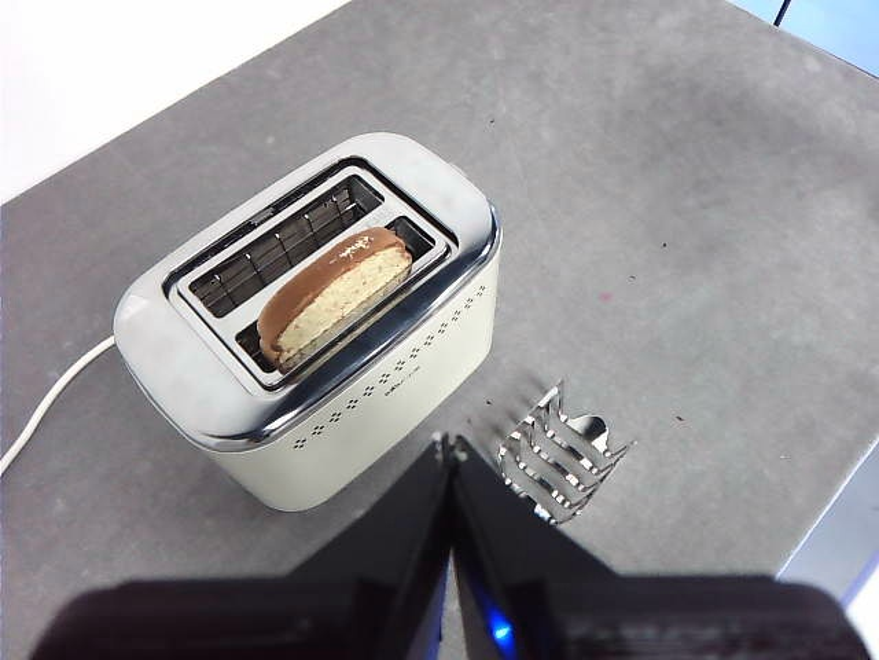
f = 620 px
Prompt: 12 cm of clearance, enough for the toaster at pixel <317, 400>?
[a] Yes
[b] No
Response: b

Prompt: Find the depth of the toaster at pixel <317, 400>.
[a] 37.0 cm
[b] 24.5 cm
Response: a

